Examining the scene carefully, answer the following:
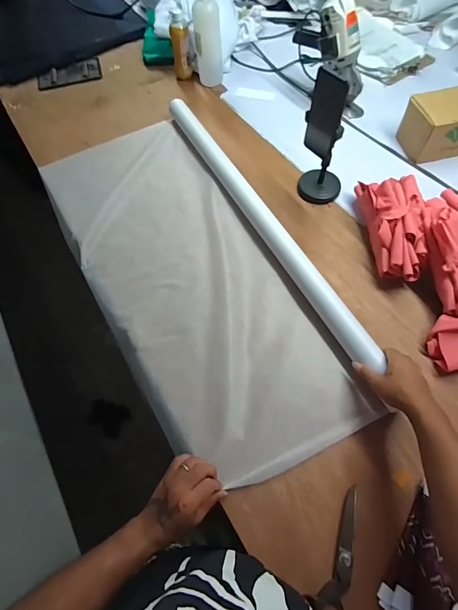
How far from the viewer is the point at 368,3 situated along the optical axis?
1214mm

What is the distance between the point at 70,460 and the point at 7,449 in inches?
14.28

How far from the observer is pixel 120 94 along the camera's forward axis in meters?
1.05

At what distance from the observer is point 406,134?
855mm

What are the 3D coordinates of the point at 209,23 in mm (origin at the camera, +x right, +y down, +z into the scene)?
(-57, -817, 908)

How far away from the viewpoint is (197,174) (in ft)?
2.82

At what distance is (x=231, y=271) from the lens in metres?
0.73

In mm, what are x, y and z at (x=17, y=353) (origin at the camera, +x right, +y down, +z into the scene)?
(-878, 198, 1353)

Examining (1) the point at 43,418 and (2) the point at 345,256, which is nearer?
(2) the point at 345,256

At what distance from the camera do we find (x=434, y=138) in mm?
811

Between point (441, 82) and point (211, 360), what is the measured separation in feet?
3.77

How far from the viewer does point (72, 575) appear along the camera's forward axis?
0.41m

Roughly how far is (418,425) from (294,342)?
25.2 centimetres

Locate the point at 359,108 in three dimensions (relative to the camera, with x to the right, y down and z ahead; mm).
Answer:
(397, -599, 963)

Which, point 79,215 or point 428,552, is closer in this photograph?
point 428,552

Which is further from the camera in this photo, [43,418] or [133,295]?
[43,418]

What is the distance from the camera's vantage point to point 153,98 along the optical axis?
102.9 centimetres

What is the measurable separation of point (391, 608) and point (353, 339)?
0.39m

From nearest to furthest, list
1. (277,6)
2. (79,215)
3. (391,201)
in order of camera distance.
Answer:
(391,201)
(79,215)
(277,6)

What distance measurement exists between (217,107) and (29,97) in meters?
0.62

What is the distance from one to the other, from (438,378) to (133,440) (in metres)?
1.15

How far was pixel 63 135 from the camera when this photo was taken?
966 mm

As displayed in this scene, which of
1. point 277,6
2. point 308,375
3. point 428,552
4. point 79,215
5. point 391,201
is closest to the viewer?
point 428,552
